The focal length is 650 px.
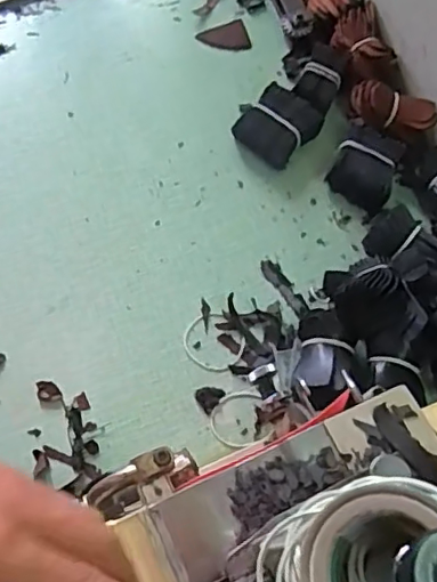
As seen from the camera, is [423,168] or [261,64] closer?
[423,168]

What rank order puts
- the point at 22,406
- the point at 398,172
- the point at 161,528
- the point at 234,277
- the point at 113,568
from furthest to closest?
the point at 398,172 → the point at 234,277 → the point at 22,406 → the point at 161,528 → the point at 113,568

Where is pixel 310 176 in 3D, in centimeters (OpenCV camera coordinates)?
(8.7, -10.9, 63.2)

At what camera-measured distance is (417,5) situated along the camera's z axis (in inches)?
24.47

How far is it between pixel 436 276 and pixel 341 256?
0.084m

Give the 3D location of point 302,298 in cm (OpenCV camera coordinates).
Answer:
(7.4, 0.7, 57.7)

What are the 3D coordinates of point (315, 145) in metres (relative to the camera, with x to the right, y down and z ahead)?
(0.095, -0.144, 0.660)

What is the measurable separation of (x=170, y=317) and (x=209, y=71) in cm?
27.3

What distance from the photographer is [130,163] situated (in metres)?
0.617

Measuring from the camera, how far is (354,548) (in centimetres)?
19.4

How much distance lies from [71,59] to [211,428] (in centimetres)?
39.2

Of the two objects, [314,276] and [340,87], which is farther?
[340,87]

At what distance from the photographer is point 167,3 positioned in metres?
0.698

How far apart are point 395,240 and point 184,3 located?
1.128 feet

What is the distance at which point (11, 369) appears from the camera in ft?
1.729

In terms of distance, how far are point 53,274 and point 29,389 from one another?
0.104 m

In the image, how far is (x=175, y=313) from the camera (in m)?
0.559

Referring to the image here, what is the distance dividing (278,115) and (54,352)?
11.79 inches

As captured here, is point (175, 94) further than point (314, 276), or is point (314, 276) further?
point (175, 94)

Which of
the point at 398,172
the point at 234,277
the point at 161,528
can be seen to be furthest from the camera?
the point at 398,172

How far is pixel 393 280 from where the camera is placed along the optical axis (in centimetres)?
51.2

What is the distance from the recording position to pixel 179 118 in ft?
2.111

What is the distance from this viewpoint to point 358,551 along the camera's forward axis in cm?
19.4
